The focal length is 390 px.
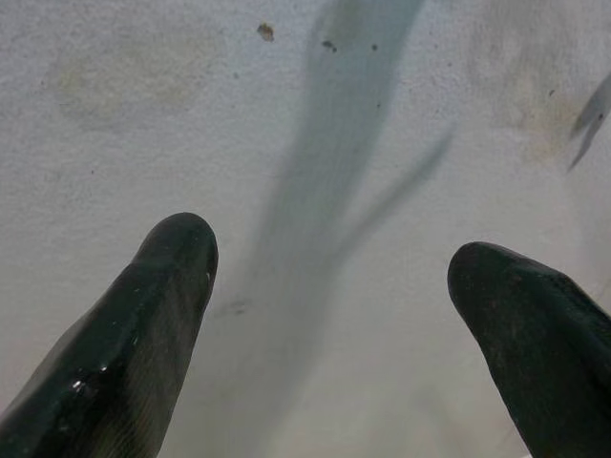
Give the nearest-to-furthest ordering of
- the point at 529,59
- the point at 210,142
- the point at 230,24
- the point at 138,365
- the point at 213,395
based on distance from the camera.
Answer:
the point at 138,365 < the point at 230,24 < the point at 210,142 < the point at 529,59 < the point at 213,395

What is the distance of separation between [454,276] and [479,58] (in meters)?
0.187

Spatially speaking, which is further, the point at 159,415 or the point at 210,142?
the point at 210,142

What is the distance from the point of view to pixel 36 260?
0.215m

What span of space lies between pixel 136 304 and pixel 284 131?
0.171 metres

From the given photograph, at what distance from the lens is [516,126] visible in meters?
0.277

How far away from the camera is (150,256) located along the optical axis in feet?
0.260

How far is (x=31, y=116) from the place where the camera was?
6.91 inches

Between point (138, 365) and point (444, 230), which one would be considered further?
point (444, 230)

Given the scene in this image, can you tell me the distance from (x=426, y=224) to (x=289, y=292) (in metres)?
0.118

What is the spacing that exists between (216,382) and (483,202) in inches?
10.40

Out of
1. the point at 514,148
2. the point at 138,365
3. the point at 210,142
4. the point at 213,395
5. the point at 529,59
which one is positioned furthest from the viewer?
the point at 213,395

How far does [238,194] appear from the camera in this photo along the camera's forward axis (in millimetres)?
233

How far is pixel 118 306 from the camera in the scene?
64 mm

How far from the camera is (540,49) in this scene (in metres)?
0.246

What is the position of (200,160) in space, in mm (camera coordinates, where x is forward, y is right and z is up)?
(214, -60, 37)

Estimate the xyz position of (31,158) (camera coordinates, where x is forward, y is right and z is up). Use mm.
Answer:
(185, -133, 33)

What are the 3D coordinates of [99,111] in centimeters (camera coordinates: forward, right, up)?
(18.3, -9.9, 5.5)

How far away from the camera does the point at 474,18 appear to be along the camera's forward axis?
0.220m

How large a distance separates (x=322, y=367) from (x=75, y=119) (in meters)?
0.289

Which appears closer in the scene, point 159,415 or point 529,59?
point 159,415

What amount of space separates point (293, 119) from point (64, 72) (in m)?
0.110

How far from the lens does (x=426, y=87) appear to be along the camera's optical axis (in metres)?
0.235
